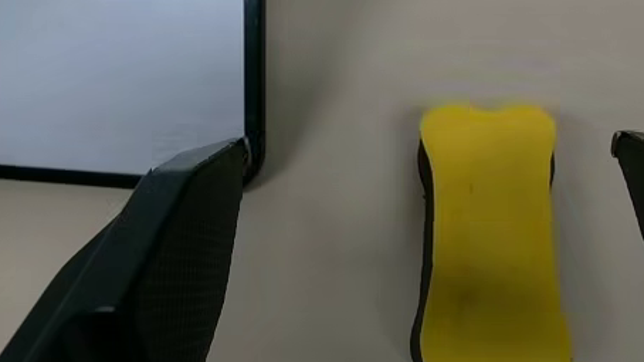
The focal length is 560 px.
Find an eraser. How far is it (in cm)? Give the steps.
Location: (488, 246)
Edge pixels: (424, 250), (556, 250)
Apparent size = 556 − 424 = 132 px
Real size ≈ 3.2 cm
Distance = focal length × real size / apparent size = 560 × 3.2 / 132 = 13.6 cm
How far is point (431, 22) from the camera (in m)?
0.165
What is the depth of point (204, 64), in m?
0.139
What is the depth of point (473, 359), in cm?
12.7
